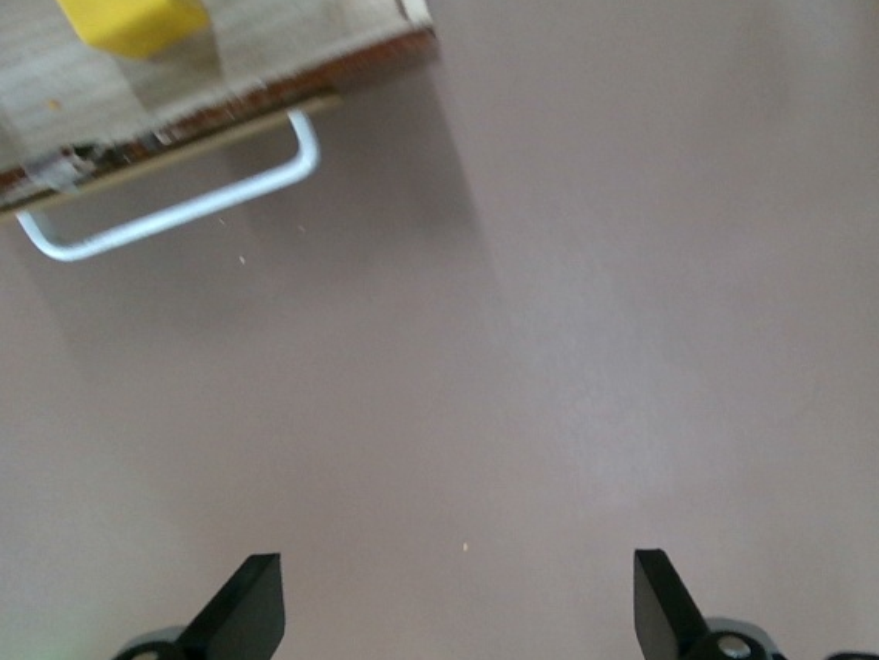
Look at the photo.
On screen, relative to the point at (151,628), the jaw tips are higher.
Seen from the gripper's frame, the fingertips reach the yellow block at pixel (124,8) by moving 7in to the left, 8in up and 6in forward.
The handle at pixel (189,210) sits 10in from the gripper's fingertips.
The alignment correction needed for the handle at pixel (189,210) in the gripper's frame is 6in to the left and 4in up.
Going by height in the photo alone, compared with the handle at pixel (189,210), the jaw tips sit lower.
